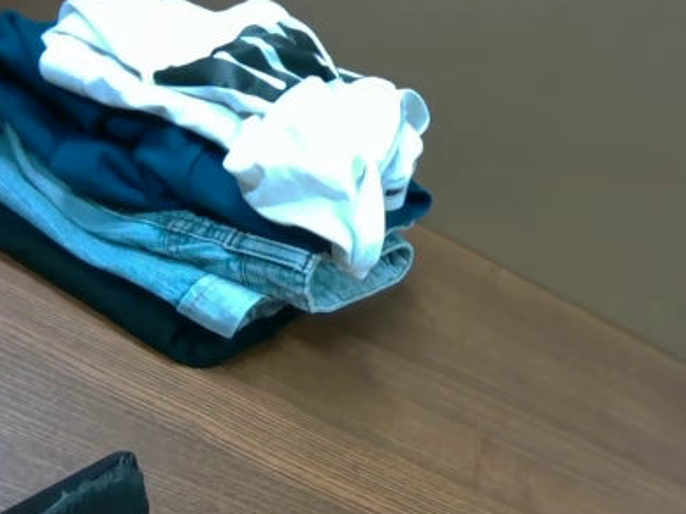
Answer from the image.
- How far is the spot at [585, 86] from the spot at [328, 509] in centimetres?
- 44.2 centimeters.
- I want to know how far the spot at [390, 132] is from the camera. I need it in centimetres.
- 36.2 centimeters.
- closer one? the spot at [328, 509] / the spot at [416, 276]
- The spot at [328, 509].
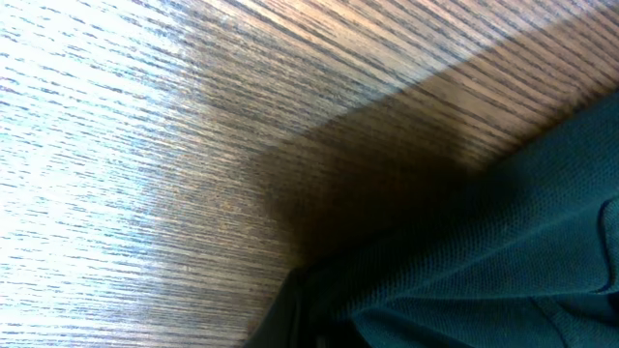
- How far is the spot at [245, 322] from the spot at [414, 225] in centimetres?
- 6.2 centimeters.
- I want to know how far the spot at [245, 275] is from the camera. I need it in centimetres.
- 9.4 centimeters.
